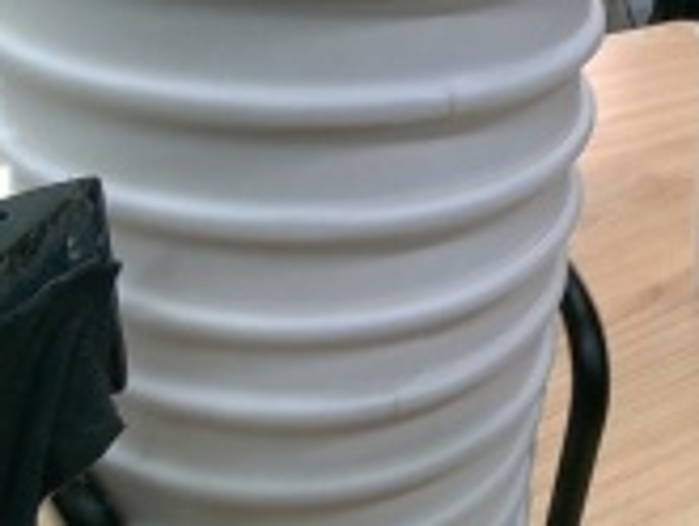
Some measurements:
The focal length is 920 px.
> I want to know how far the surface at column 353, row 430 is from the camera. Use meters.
0.121
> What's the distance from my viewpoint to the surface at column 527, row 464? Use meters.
0.162
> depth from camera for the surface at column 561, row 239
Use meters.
0.129
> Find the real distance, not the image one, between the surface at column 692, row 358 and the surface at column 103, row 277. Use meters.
0.292
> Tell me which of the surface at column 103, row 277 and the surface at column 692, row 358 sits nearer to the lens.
surface at column 103, row 277
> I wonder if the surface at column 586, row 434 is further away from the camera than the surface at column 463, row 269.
yes
